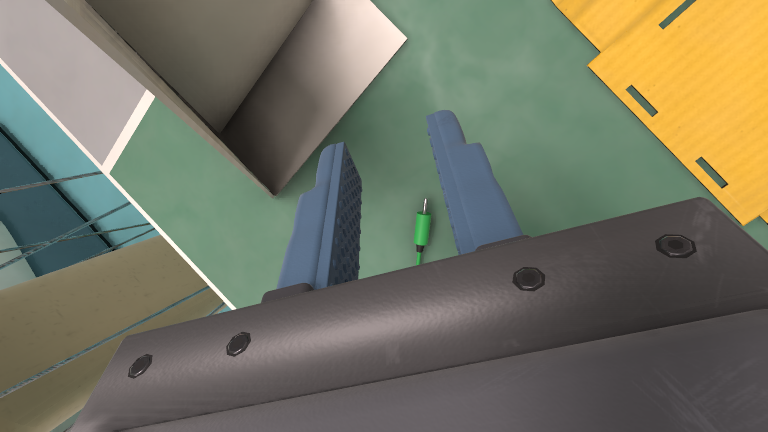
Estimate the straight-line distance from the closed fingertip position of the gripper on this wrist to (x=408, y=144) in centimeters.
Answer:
18.6

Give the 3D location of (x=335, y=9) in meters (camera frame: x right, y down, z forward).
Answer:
(-0.040, -0.172, 0.318)

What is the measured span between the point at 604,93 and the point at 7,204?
6.194ft

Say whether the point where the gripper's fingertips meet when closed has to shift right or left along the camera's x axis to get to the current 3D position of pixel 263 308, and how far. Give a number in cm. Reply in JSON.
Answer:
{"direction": "left", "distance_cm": 2.6}

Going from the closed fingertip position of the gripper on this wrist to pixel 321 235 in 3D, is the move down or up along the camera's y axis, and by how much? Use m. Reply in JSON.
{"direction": "down", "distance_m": 0.031}

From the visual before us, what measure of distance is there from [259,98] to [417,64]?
0.151 metres

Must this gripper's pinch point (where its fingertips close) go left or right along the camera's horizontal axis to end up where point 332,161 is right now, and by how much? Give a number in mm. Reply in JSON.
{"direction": "left", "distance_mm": 21}

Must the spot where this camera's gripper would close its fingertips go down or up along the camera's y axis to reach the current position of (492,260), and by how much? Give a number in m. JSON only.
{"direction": "down", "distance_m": 0.033}

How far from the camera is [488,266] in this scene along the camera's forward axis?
63mm

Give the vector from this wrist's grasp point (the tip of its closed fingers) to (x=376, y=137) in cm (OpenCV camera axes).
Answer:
(-1.0, -4.3, 18.7)

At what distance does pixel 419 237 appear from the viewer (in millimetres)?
336

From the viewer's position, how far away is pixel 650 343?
0.151ft

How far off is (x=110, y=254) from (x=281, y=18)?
0.873 metres

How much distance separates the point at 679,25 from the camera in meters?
0.259

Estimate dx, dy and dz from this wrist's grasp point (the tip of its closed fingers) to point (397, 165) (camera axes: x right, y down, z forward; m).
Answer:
(0.009, -0.019, 0.188)

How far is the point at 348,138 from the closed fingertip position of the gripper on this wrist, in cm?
20.3

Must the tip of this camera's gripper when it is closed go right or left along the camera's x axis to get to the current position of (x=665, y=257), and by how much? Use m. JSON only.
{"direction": "right", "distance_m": 0.037}

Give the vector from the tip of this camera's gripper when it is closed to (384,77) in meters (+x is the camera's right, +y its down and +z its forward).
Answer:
(-0.003, -0.091, 0.173)

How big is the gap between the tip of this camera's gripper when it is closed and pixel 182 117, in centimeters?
9.4

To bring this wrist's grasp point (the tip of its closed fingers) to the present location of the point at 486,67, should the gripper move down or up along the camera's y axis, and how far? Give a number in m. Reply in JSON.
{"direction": "up", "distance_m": 0.091}
